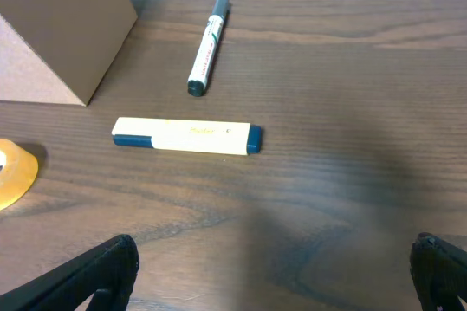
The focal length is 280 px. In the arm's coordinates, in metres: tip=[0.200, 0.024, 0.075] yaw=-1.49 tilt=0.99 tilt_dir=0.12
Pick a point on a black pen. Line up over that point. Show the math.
Black pen: at (208, 47)
Going straight down, the gripper lands at: (280, 289)
Gap right in the picture ≈ -0.067 m
Gap up in the picture ≈ 0.206 m
Picture right, in the arm's axes = (cos(yaw), sin(yaw)) = (cos(-1.49), sin(-1.49)) = (0.081, -0.997)
Picture up, in the arm's axes = (-sin(yaw), cos(yaw)) = (0.997, 0.081)
Move = gap right × picture right + gap up × picture up = -0.067 × (0.081, -0.997) + 0.206 × (0.997, 0.081) = (0.200, 0.083) m
New position = tip + move = (0.200, 0.024) + (0.200, 0.083) = (0.400, 0.107) m
Length of the move = √(0.200² + 0.083²) = 0.217 m
Lined up before the move (within 0.02 m)? 0.217 ≥ 0.02, so no
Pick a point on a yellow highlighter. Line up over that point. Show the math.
Yellow highlighter: at (185, 137)
Going straight down, the gripper lands at: (280, 289)
Gap right in the picture ≈ -0.071 m
Gap up in the picture ≈ 0.103 m
Picture right, in the arm's axes = (cos(yaw), sin(yaw)) = (cos(-1.49), sin(-1.49)) = (0.081, -0.997)
Picture up, in the arm's axes = (-sin(yaw), cos(yaw)) = (0.997, 0.081)
Move = gap right × picture right + gap up × picture up = -0.071 × (0.081, -0.997) + 0.103 × (0.997, 0.081) = (0.097, 0.079) m
New position = tip + move = (0.200, 0.024) + (0.097, 0.079) = (0.297, 0.103) m
Length of the move = √(0.097² + 0.079²) = 0.125 m
Lined up before the move (within 0.02 m)? 0.125 ≥ 0.02, so no
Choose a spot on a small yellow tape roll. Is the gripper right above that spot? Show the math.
Small yellow tape roll: at (10, 175)
Going straight down, the gripper lands at: (280, 289)
Gap right in the picture ≈ -0.195 m
Gap up in the picture ≈ 0.071 m
Picture right, in the arm's axes = (cos(yaw), sin(yaw)) = (cos(-1.49), sin(-1.49)) = (0.081, -0.997)
Picture up, in the arm's axes = (-sin(yaw), cos(yaw)) = (0.997, 0.081)
Move = gap right × picture right + gap up × picture up = -0.195 × (0.081, -0.997) + 0.071 × (0.997, 0.081) = (0.055, 0.200) m
New position = tip + move = (0.200, 0.024) + (0.055, 0.200) = (0.255, 0.224) m
Length of the move = √(0.055² + 0.200²) = 0.207 m
Lined up (within 0.02 m)? 0.207 ≥ 0.02, so no
